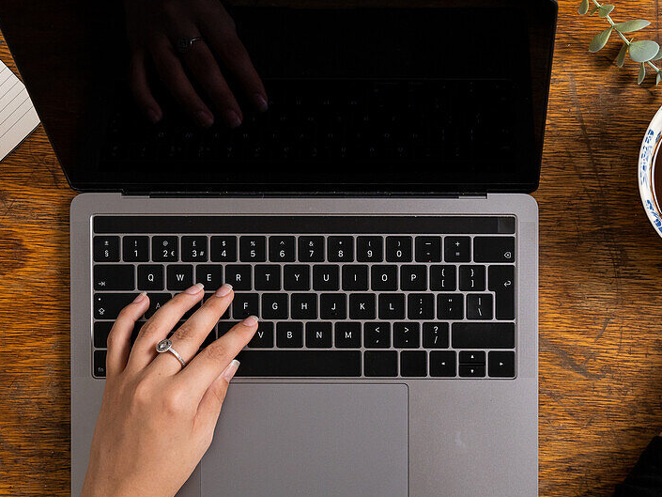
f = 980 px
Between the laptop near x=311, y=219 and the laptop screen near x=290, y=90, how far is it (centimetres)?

Close to 9.4 centimeters.

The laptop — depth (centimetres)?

The laptop sits about 62.5 centimeters away.

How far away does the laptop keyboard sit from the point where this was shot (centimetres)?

Estimated at 62.2 centimeters.

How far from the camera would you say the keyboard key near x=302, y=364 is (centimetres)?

62.0 centimeters, roughly.

